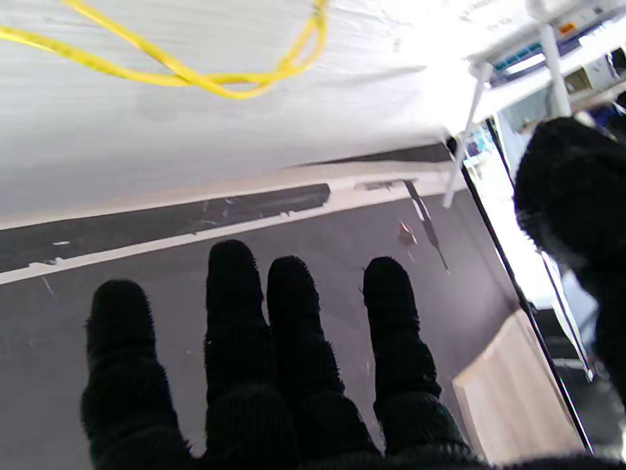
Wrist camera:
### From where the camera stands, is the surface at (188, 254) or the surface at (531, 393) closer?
surface at (188, 254)

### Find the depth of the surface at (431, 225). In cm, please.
91.9

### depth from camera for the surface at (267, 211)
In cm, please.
64.0

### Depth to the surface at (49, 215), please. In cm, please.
44.7

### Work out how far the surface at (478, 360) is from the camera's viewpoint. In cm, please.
85.8

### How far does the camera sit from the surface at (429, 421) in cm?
9.3

